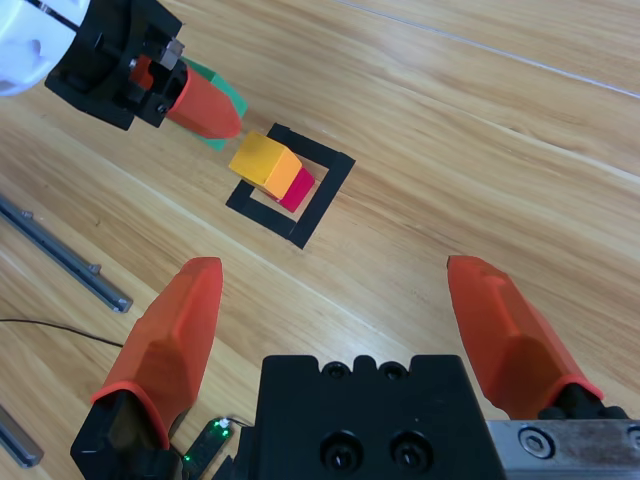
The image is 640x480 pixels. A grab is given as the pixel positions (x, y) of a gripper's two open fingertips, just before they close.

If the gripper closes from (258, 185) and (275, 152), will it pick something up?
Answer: No

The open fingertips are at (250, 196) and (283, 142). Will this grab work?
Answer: Yes

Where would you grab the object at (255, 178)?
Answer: [[253, 201], [288, 142]]

